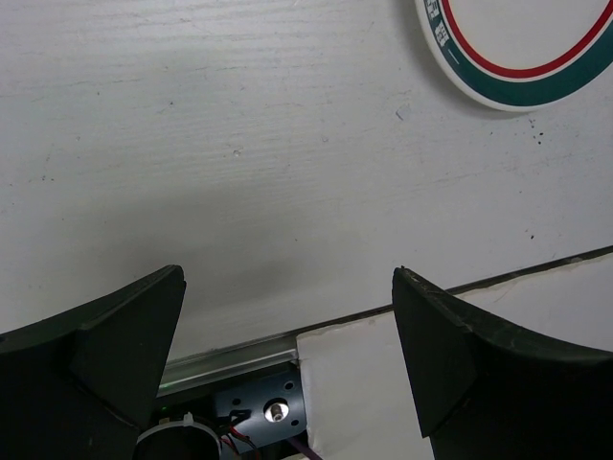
the ringed plate at pixel (x=523, y=49) lateral side vs the fingertips - right
fingertip approach offset of the ringed plate at pixel (x=523, y=49) - 161 millimeters
